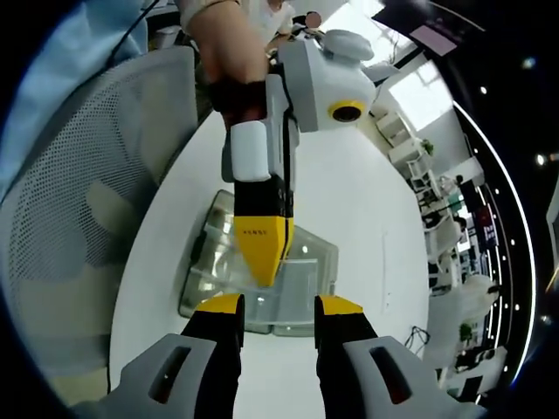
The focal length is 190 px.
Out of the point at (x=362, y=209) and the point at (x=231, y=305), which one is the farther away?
the point at (x=362, y=209)

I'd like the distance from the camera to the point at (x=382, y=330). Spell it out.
thirty-eight centimetres

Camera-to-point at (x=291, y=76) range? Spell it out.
nine centimetres

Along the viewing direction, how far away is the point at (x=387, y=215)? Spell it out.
fifty-eight centimetres

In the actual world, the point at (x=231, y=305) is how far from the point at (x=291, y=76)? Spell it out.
fourteen centimetres

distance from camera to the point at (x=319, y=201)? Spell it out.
thirty-nine centimetres

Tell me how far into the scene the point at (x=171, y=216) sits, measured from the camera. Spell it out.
twenty-two centimetres

